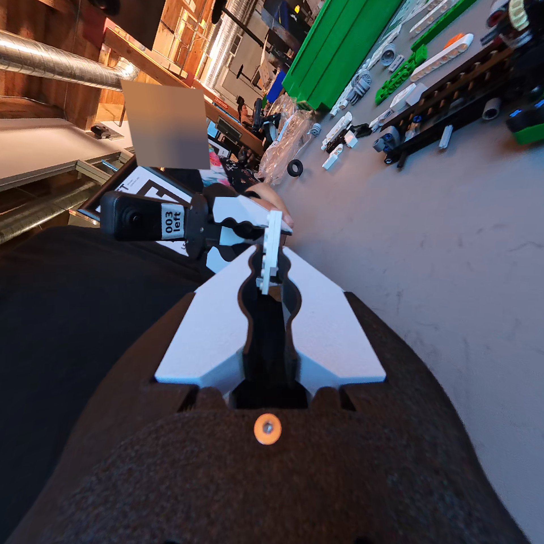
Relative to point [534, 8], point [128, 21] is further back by 274 cm.
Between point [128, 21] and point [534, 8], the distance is 447 cm.
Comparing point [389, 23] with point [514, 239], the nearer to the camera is point [514, 239].
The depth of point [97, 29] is 280 cm.
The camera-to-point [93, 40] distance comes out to 285 cm.
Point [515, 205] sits 11 cm from the camera.
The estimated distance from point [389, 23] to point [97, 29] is 422 cm.
